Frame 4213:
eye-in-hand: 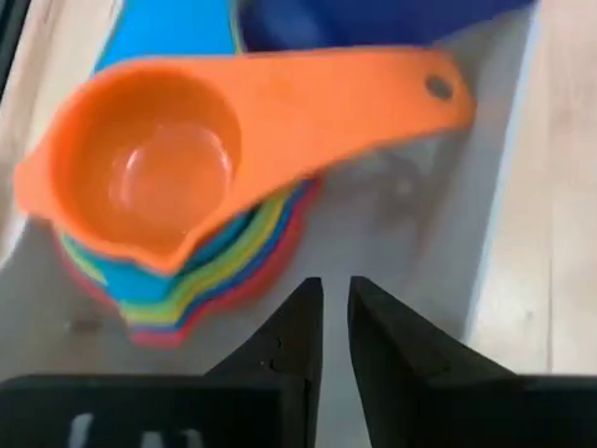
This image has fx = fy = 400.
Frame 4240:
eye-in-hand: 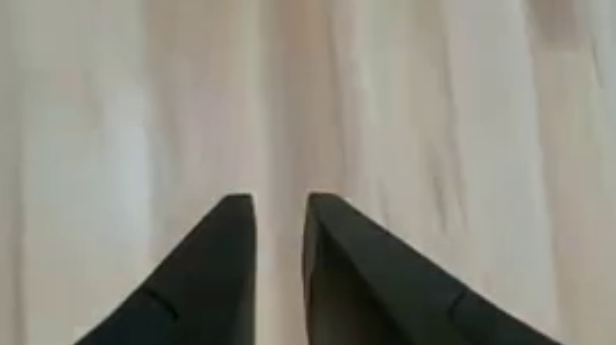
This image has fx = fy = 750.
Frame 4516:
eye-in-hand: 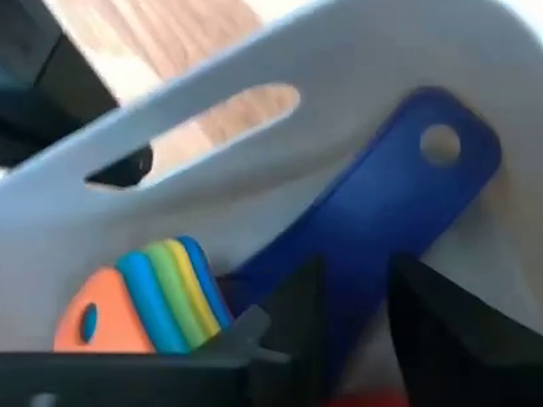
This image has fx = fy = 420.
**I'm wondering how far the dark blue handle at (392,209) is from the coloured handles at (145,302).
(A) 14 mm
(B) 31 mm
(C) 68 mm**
(C)

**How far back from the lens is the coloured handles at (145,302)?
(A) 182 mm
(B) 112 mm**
(B)

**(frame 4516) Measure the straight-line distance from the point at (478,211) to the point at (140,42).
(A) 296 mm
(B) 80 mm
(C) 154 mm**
(C)

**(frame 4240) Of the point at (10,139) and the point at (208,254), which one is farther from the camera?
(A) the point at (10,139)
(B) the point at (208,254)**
(A)

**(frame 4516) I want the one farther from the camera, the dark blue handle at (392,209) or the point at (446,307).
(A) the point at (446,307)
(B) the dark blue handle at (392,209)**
(B)

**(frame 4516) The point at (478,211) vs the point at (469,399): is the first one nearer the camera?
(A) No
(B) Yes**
(A)

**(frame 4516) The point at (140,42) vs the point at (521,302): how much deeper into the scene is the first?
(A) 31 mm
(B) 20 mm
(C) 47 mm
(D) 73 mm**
(D)

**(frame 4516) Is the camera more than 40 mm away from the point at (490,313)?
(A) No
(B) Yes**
(B)

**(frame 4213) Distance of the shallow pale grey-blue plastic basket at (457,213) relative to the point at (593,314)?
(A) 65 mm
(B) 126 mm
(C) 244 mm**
(A)

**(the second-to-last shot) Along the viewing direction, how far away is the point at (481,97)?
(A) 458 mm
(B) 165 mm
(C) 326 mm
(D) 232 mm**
(C)

